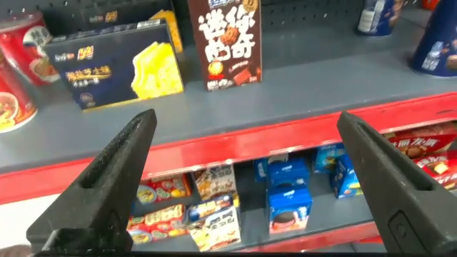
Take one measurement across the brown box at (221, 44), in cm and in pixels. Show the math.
True size ~ 8.7 cm
Endpoints: (196, 45), (261, 43)
Apparent size = sqrt((261 - 196)**2 + (45 - 43)**2) = 65 px
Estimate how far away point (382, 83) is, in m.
0.344
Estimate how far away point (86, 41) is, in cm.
28.8
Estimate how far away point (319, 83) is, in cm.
35.6
